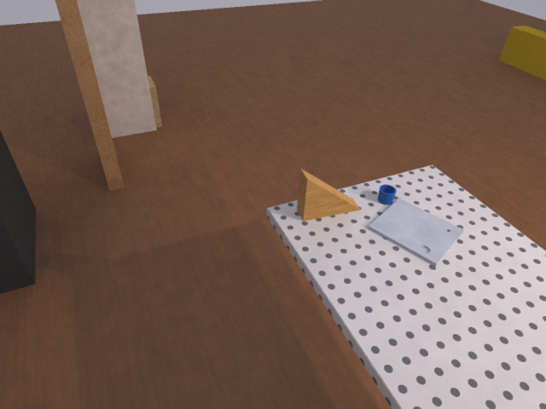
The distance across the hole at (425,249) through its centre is 1 inch.
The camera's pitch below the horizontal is 39 degrees.
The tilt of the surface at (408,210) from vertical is 90 degrees.
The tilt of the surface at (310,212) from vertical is 0 degrees.
